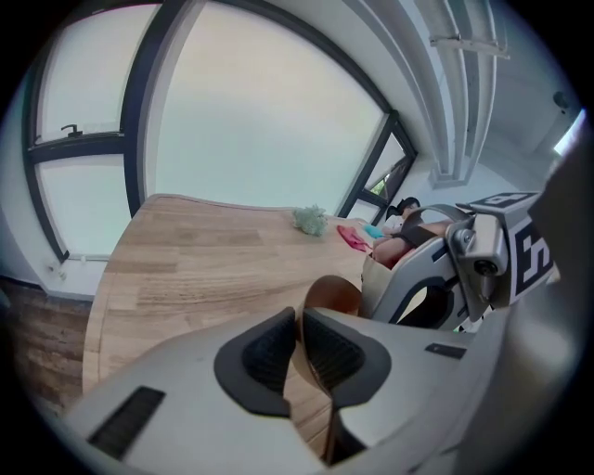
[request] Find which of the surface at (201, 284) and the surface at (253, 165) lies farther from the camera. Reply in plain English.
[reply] In this photo, of the surface at (201, 284) and the surface at (253, 165), the more distant one is the surface at (253, 165).
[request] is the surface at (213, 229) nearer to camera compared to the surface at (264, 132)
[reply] yep
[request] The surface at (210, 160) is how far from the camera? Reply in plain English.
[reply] The surface at (210, 160) lies at roughly 64.2 centimeters from the camera.
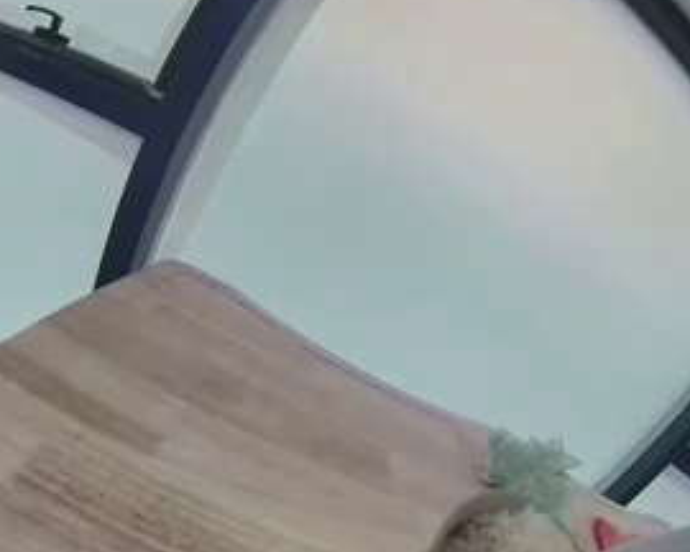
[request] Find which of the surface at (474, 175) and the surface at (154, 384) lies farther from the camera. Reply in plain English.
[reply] In this photo, of the surface at (474, 175) and the surface at (154, 384), the more distant one is the surface at (474, 175).
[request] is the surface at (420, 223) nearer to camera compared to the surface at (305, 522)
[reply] nope
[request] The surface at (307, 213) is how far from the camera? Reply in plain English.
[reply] The surface at (307, 213) lies at roughly 87.5 centimeters from the camera.
